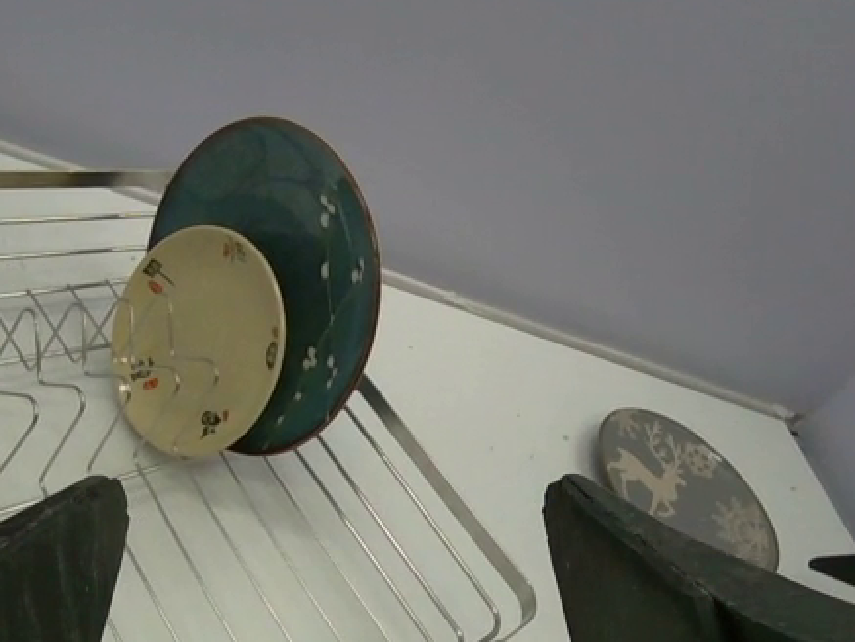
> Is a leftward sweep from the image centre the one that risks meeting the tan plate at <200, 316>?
Yes
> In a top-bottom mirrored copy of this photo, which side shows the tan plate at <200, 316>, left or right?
Left
